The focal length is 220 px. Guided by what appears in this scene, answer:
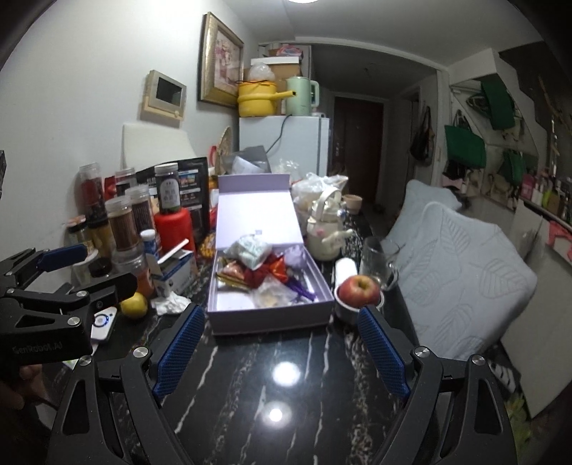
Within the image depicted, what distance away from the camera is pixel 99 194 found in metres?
0.388

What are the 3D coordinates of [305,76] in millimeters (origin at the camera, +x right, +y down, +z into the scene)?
(202, -1407, 1445)

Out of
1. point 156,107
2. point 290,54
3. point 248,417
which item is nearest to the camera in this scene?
point 248,417

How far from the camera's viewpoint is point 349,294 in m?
0.368

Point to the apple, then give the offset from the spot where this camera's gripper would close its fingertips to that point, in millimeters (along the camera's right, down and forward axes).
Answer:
(358, 290), offset (134, 45, 233)

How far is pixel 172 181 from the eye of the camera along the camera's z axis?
450mm

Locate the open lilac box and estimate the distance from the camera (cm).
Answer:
(266, 315), 36.0 cm

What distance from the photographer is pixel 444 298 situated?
41.8 centimetres

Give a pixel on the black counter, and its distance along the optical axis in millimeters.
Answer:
(286,411), 240 millimeters

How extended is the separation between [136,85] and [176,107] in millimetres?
212

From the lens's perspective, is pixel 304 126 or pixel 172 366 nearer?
pixel 172 366

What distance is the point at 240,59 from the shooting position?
100.7cm

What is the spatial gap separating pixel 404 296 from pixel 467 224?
0.281 m

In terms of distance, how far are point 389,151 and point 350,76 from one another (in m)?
1.490

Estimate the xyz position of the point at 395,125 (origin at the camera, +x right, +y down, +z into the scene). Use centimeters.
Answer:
(187.0, -193.9, 286.5)

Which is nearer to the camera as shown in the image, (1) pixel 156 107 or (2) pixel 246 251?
(2) pixel 246 251

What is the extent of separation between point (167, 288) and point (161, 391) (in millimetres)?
392

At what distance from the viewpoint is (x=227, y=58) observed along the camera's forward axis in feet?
2.803

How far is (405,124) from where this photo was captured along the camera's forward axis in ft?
8.394

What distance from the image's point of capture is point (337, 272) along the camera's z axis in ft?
1.715

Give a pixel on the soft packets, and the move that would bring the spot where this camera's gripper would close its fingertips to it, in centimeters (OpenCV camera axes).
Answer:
(250,252), offset (-6.9, -1.9, 34.9)
